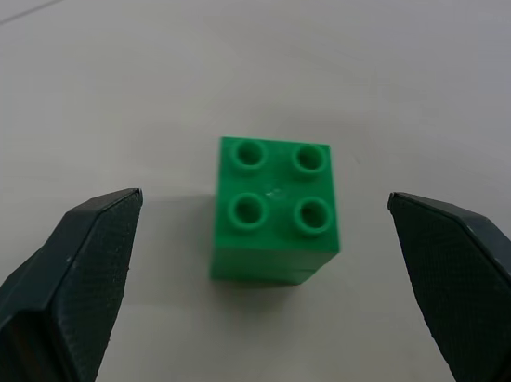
Question: What is the distance between the camera and the green cube in inches? Number only.
Answer: 3.6

Question: Width across the green cube, please. Use inches. Number only.
Answer: 1.2

Question: Check the length of the green cube. Use inches. Number only.
Answer: 1.7

